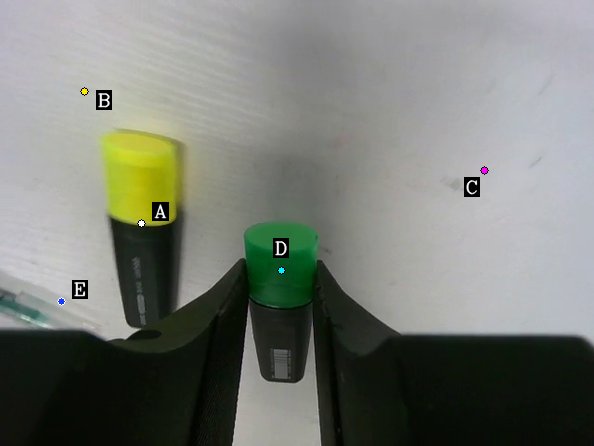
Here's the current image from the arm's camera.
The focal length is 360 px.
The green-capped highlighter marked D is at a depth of 0.128 m.
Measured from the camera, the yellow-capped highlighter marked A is 0.142 m away.
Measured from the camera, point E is 0.193 m away.
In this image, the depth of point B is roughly 0.130 m.
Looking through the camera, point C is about 0.142 m away.
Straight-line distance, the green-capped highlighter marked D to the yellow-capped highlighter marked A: 0.060 m.
